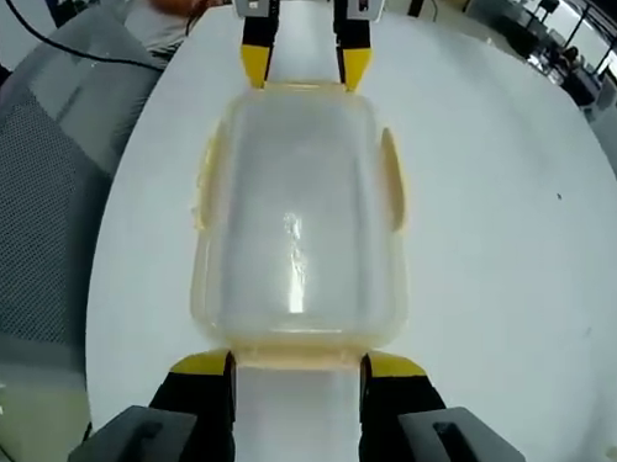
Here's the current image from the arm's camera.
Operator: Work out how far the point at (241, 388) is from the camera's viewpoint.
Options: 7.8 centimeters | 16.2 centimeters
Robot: 16.2 centimeters
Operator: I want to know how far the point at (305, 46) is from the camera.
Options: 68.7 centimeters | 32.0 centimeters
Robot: 32.0 centimeters
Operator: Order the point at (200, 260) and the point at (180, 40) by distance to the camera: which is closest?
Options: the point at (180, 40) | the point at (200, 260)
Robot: the point at (200, 260)
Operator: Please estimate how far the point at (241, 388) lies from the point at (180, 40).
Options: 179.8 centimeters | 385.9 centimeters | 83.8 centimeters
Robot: 83.8 centimeters
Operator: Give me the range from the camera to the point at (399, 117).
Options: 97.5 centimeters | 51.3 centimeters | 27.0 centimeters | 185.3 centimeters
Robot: 27.0 centimeters
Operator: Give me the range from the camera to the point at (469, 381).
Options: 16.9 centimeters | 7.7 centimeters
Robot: 16.9 centimeters
